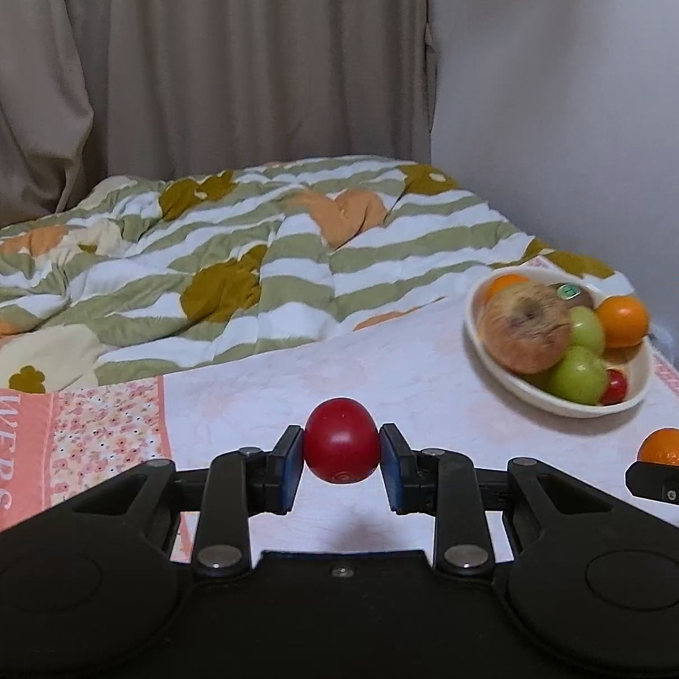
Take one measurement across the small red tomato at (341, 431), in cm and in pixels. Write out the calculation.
Physical size ≈ 3.2 cm
Opposite edges: (341, 398), (341, 483)
Apparent size = 483 − 398 = 85 px
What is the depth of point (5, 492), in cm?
24.0
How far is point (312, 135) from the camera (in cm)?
133.5
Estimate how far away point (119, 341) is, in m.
0.621
